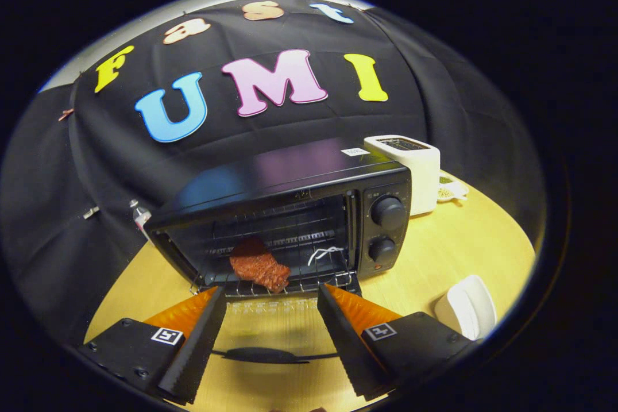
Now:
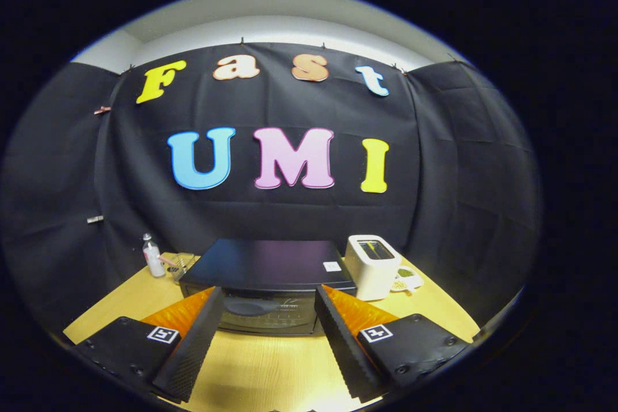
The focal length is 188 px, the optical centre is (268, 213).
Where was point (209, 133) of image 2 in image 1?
[175, 84]
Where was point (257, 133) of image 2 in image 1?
[225, 68]
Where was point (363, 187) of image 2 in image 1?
[363, 96]
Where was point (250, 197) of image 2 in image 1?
[238, 130]
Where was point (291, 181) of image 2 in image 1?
[278, 101]
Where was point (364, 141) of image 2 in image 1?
[346, 56]
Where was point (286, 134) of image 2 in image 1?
[257, 61]
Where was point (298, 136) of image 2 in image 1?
[271, 60]
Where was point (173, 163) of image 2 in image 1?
[146, 125]
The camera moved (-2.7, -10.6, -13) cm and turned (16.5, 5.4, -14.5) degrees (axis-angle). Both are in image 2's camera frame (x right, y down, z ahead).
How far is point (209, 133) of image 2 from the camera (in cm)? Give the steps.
Same point in image 1: (175, 84)
Lens distortion: too large to triangulate
Depth ≈ 79.0 cm
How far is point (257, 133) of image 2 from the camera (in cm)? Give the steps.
Same point in image 1: (225, 68)
Lens distortion: too large to triangulate
Depth ≈ 79.6 cm
